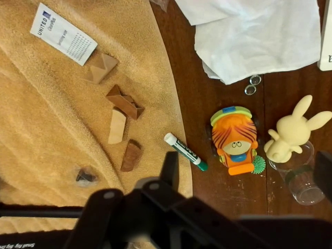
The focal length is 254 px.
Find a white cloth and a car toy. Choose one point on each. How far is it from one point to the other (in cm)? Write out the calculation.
White cloth: at (257, 41), depth ≈ 37.9 cm
Car toy: at (234, 135), depth ≈ 42.1 cm
Gap in the image plane ≈ 14.4 cm
Depth gap = 42.1 − 37.9 = 4.2 cm
Straight-line distance = √(gap in the image plane² + depth gap²) = √(14.4² + 4.2²) = 15.0 cm
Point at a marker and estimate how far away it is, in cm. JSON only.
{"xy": [185, 151], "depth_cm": 48.8}
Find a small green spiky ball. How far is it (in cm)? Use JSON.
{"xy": [259, 164], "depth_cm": 50.2}
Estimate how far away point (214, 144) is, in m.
0.474
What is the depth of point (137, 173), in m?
0.537
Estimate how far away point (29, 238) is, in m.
0.606
